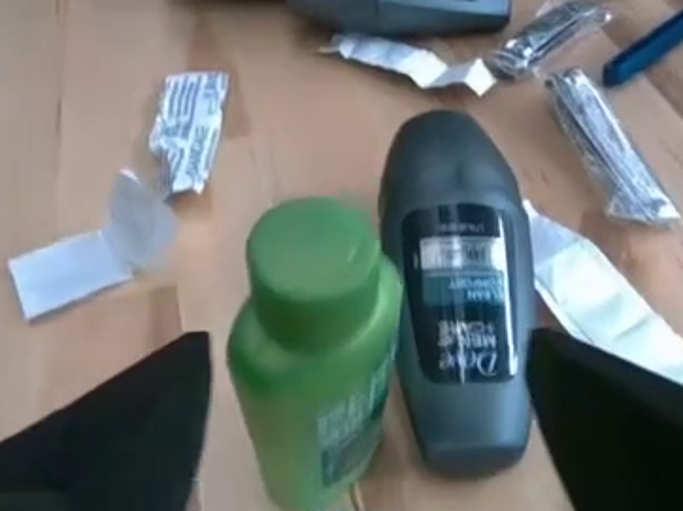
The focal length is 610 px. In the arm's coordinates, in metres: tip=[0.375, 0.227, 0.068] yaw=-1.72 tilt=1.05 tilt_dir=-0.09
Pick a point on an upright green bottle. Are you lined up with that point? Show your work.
Upright green bottle: at (314, 351)
Going straight down, the gripper lands at: (380, 350)
Gap right in the image ~ -0.012 m
Gap up in the image ~ -0.002 m
Image right, in the arm's axes = (cos(yaw), sin(yaw)) = (cos(-1.72), sin(-1.72)) = (-0.149, -0.989)
Image up, in the arm's axes = (-sin(yaw), cos(yaw)) = (0.989, -0.149)
Move = gap right * image right + gap up * image up = -0.012 * (-0.149, -0.989) + (-0.002) * (0.989, -0.149) = (0.000, 0.012) m
Target = tip + move = (0.375, 0.227) + (0.000, 0.012) = (0.375, 0.239) m
Length of the move = sqrt(0.000**2 + 0.012**2) = 0.012 m
Lined up (within 0.02 m)? 0.012 < 0.02, so yes
